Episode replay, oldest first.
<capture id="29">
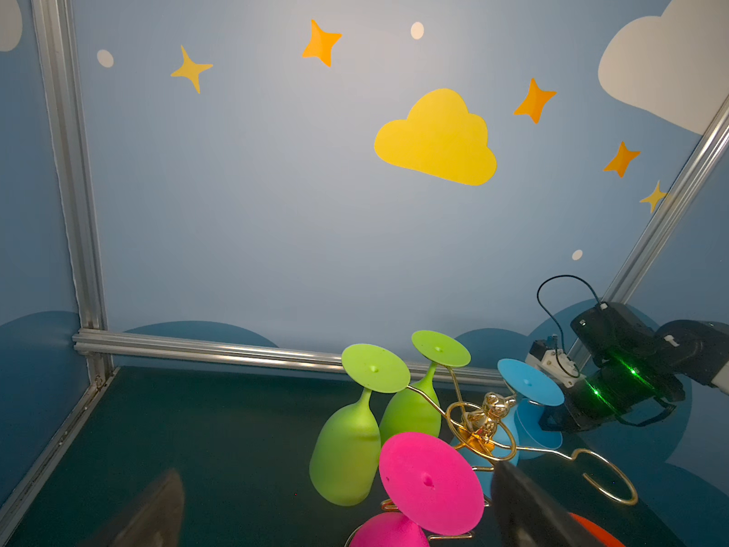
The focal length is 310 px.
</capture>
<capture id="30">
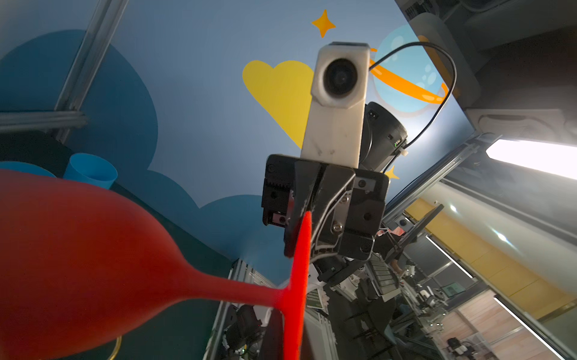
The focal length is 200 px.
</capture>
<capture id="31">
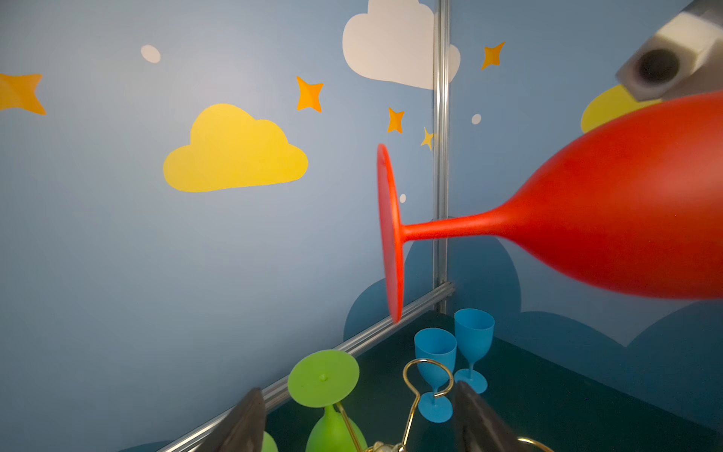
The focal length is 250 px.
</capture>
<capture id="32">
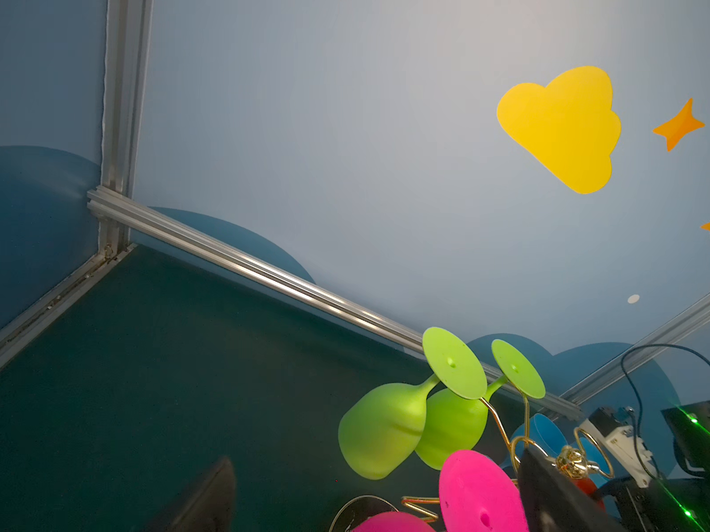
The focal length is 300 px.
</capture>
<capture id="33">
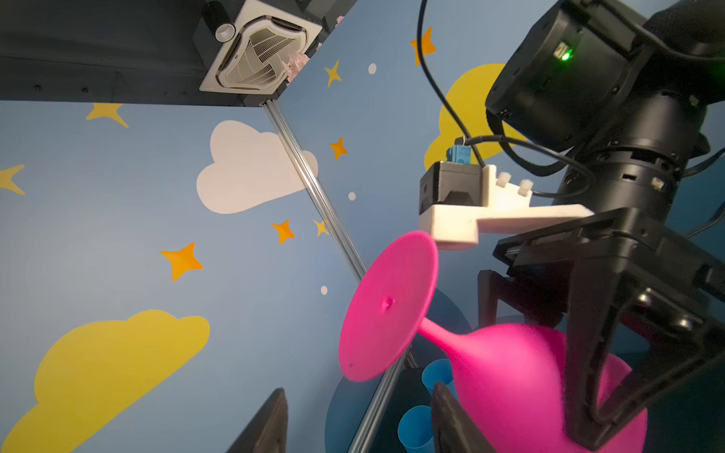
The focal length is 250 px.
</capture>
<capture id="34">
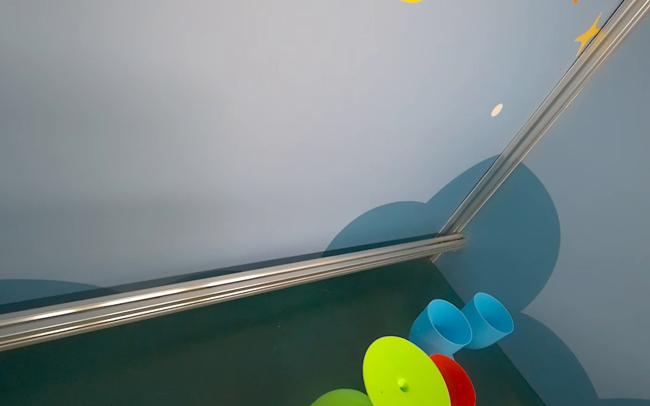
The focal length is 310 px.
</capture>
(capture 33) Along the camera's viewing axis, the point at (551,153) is one hundred seventy-eight millimetres out.
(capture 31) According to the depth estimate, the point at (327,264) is six hundred twenty-six millimetres from the camera.
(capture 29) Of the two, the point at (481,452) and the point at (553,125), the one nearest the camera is the point at (481,452).
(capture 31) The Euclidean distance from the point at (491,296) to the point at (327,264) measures five hundred forty-four millimetres.
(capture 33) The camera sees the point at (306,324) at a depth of six hundred sixty-one millimetres.
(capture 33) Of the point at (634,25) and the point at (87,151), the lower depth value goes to the point at (634,25).
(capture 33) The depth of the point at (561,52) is one hundred forty-five millimetres.
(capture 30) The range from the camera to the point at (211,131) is six hundred eighty millimetres.
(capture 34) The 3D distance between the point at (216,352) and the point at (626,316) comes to seven hundred ninety-six millimetres.
